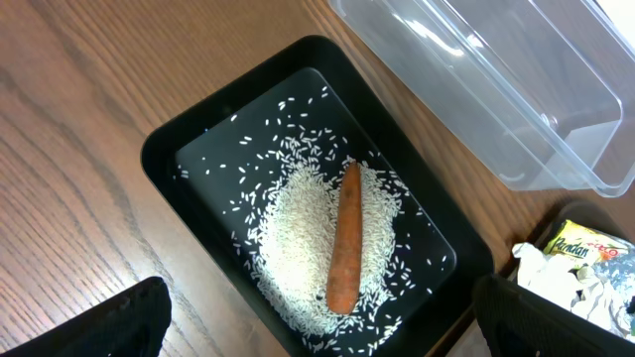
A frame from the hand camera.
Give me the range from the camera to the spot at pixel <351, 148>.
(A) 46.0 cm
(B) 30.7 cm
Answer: B
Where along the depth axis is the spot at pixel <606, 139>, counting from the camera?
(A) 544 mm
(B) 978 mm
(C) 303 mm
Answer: C
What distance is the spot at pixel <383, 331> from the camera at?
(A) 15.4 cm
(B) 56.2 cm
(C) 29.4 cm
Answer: C
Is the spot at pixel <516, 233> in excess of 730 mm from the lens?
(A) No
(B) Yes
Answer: A
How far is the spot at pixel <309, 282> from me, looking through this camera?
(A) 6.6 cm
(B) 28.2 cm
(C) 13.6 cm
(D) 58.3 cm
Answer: B
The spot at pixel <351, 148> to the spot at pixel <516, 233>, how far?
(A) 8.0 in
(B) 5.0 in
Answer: A
